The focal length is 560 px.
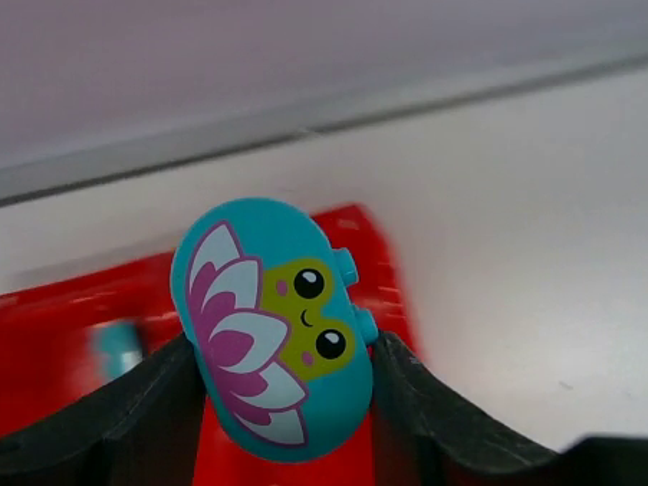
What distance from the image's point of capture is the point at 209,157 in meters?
0.380

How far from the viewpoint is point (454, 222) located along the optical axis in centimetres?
37.1

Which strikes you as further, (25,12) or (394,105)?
(394,105)

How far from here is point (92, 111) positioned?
1.164ft

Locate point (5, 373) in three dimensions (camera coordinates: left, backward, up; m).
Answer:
(0.188, -0.317, -0.076)

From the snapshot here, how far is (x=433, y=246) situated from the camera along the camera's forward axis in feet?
1.204

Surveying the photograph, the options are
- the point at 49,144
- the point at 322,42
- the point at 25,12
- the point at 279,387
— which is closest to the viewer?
the point at 279,387

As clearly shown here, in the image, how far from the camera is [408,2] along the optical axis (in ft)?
1.105

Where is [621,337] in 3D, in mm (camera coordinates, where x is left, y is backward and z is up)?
(-188, -356, -60)

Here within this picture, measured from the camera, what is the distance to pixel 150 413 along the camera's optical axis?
0.299ft

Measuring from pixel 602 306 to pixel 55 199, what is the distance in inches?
14.32

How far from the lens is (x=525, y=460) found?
6.8 centimetres

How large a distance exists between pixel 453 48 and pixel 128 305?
10.84 inches

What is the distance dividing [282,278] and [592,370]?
11.73 inches

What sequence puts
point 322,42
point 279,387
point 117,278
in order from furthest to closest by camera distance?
1. point 322,42
2. point 117,278
3. point 279,387

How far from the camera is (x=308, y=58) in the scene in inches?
14.33

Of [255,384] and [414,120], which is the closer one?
[255,384]

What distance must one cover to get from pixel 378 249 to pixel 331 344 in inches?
7.25

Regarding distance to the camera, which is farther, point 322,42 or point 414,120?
point 414,120

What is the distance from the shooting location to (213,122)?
38.8cm

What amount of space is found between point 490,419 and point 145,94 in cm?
32.3

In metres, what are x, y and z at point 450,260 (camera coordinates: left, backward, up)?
(-0.081, -0.365, -0.012)

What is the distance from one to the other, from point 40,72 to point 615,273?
36.5cm
